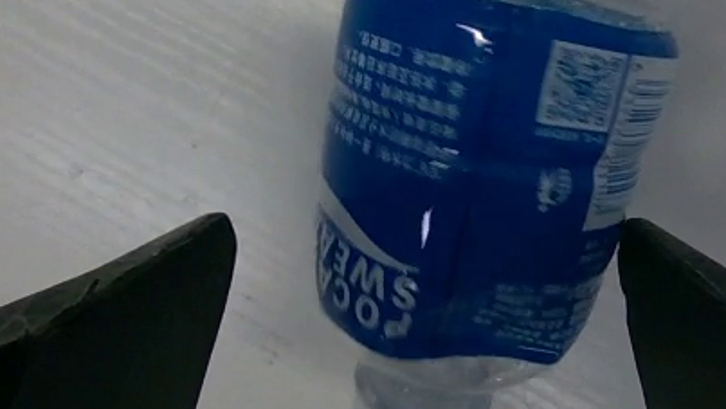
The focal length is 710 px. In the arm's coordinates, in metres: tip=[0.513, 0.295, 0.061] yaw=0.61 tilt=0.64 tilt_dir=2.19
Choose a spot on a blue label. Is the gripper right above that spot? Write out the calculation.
Blue label: pixel (489, 175)
Spot straight below the gripper: (422, 233)
Error right in the picture ≈ 0.012 m
Error up in the picture ≈ 0.019 m
Picture right, in the arm's axes = (cos(yaw), sin(yaw)) = (cos(0.61), sin(0.61)) = (0.820, 0.573)
Picture up, in the arm's axes = (-sin(yaw), cos(yaw)) = (-0.573, 0.820)
Move = error right × picture right + error up × picture up = 0.012 × (0.820, 0.573) + 0.019 × (-0.573, 0.820) = (-0.001, 0.022) m
Goal = tip + move = (0.513, 0.295) + (-0.001, 0.022) = (0.512, 0.317) m
Distance to move = √((-0.001)² + 0.022²) = 0.022 m
Lined up (within 0.02 m)? 0.022 ≥ 0.02, so no
